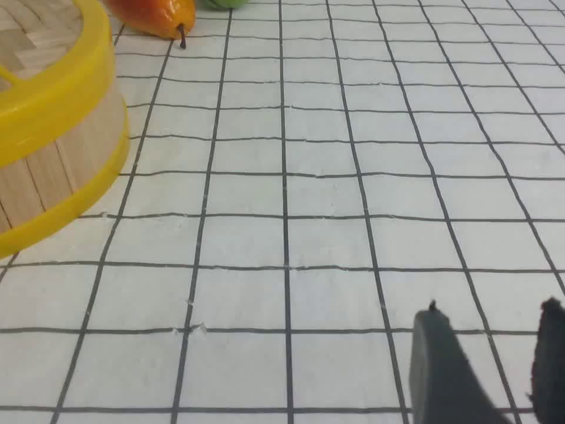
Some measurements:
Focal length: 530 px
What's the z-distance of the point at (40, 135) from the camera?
27.0 cm

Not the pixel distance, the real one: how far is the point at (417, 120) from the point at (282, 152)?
10.9 cm

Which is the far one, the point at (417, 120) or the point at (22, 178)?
the point at (417, 120)

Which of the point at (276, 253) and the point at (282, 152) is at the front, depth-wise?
the point at (276, 253)

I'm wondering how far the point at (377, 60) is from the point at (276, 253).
24.6 cm

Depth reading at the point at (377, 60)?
46.9 cm

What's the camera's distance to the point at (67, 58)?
28.5 cm

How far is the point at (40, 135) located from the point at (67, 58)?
4.6 cm

